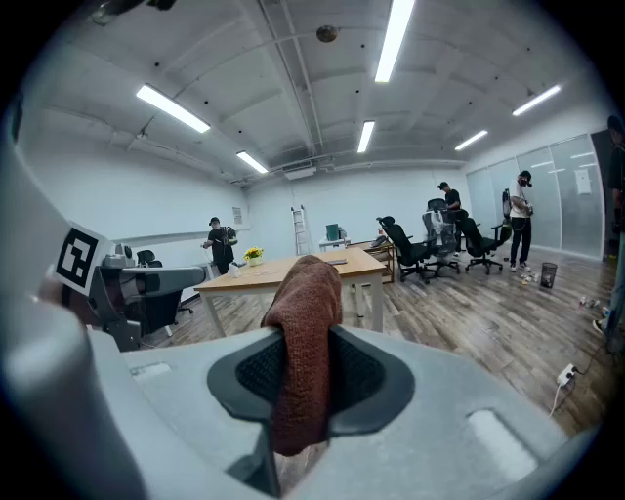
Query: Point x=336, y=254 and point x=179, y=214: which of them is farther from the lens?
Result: point x=179, y=214
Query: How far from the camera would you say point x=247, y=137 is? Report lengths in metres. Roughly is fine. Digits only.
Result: 2.7
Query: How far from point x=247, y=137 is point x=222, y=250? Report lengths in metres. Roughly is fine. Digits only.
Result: 2.7
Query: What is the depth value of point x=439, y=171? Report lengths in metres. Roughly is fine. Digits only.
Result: 3.9
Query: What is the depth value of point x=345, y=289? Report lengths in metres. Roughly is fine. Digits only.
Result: 2.3
